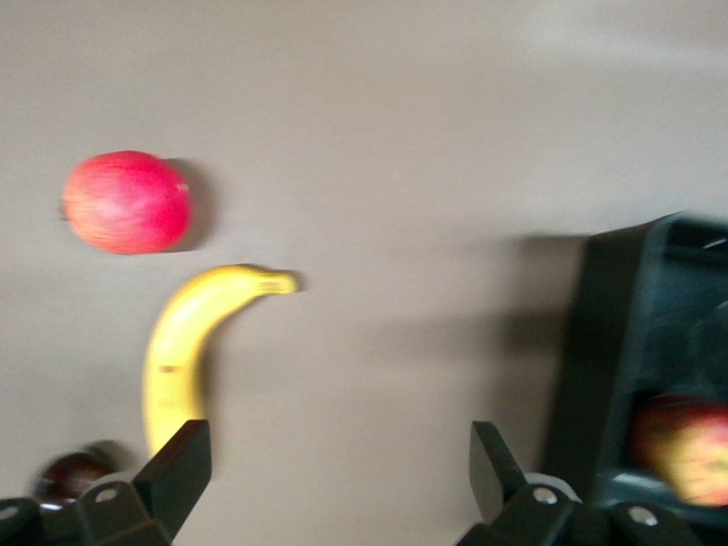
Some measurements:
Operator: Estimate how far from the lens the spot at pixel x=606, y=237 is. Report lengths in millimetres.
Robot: 326 millimetres
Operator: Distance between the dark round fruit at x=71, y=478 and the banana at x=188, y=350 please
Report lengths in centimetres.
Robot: 12.9 centimetres
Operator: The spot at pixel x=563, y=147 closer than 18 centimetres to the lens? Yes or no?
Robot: No
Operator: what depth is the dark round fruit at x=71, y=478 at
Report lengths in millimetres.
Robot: 325 millimetres
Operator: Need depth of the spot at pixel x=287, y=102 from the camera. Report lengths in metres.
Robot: 0.346 metres
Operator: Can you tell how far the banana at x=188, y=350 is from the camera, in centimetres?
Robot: 32.7 centimetres
